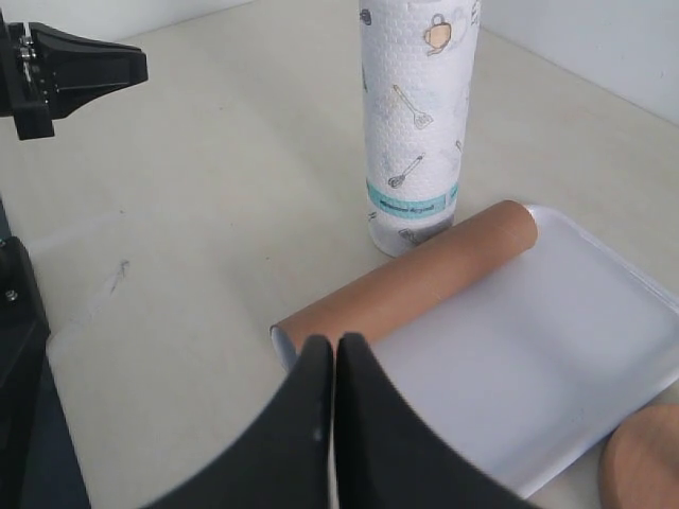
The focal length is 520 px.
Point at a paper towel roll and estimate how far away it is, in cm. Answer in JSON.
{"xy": [415, 117], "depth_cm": 37.9}
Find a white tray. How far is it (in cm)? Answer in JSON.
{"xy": [553, 350], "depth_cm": 42.2}
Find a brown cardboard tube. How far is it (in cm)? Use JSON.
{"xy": [425, 281], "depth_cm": 42.1}
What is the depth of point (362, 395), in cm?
8.9
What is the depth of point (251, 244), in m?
0.520
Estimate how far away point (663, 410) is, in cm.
36.5
